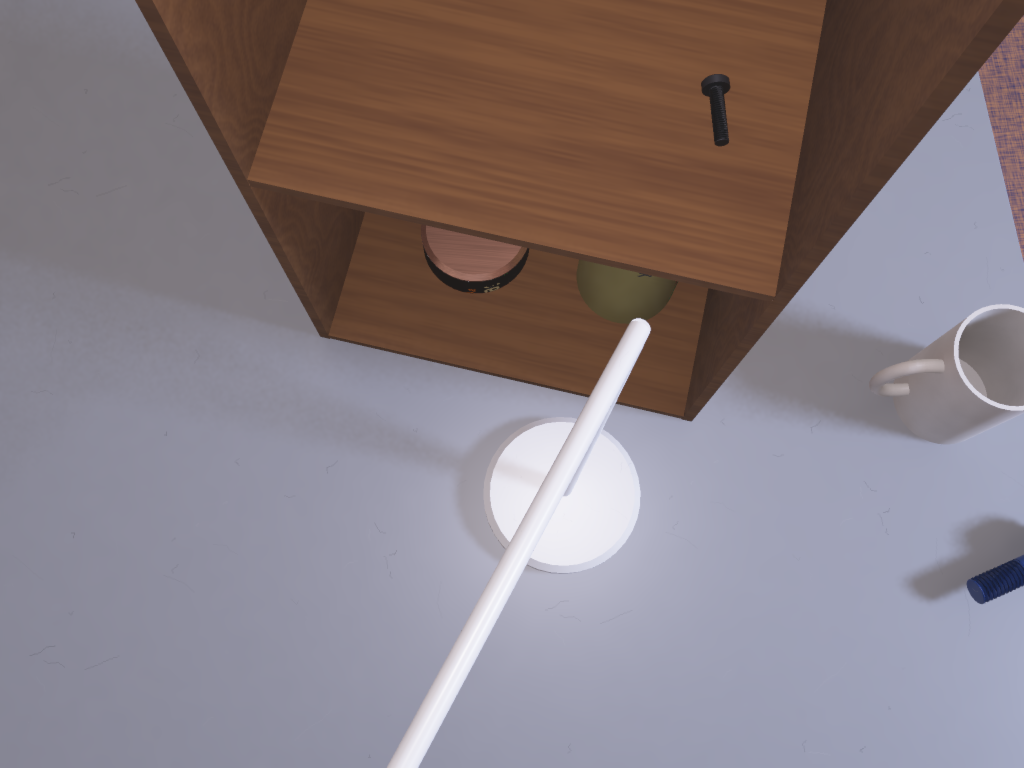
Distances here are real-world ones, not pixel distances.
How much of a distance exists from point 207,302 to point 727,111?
1.470ft

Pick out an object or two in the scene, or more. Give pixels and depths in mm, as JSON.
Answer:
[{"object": "bolt", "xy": [717, 104], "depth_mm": 532}]

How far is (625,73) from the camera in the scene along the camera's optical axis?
21.61 inches

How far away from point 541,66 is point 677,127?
0.082 metres

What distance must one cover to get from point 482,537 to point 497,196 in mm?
309

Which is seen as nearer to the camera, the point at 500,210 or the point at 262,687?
the point at 500,210

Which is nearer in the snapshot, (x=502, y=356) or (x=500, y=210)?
(x=500, y=210)

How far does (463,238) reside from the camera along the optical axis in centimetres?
76.8

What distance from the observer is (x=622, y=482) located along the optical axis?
0.745 meters

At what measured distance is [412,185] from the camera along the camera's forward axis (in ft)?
1.736

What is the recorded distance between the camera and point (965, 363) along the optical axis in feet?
2.586

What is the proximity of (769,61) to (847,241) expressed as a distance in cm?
30.4

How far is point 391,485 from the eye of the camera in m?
0.760

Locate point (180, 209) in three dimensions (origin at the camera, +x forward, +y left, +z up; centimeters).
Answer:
(81.8, 27.1, 14.3)

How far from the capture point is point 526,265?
80.1cm

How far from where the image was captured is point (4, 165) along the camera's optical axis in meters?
0.827

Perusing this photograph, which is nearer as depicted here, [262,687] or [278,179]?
[278,179]

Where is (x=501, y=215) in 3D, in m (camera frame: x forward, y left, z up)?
(0.525, 0.006, 0.088)
